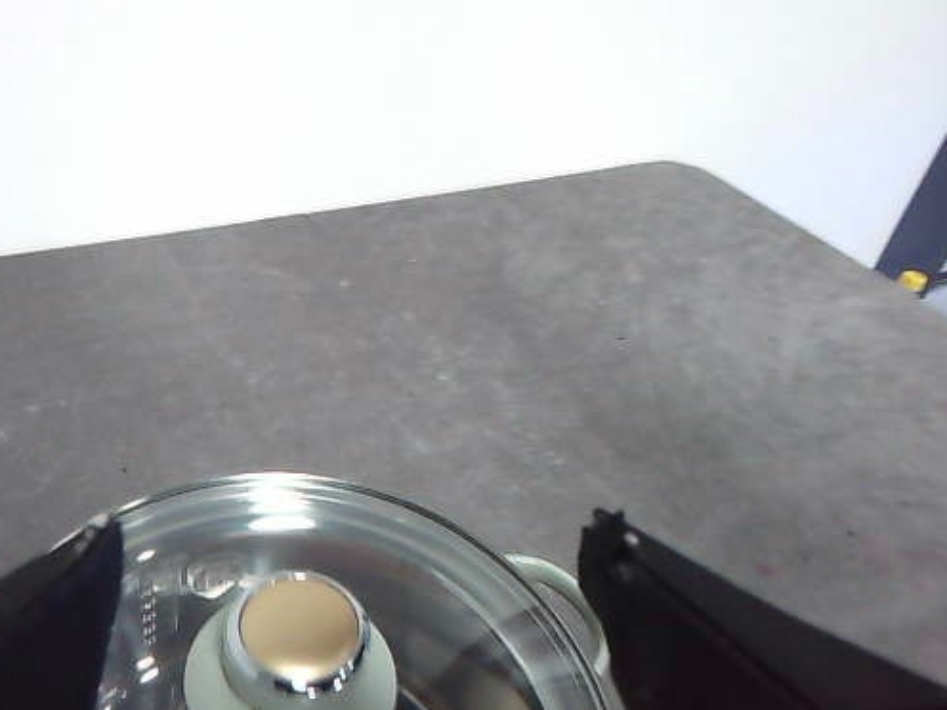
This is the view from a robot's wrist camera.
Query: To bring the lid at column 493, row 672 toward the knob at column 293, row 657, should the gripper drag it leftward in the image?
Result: yes
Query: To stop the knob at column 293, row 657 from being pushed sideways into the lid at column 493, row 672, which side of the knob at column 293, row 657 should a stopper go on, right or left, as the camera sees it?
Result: right
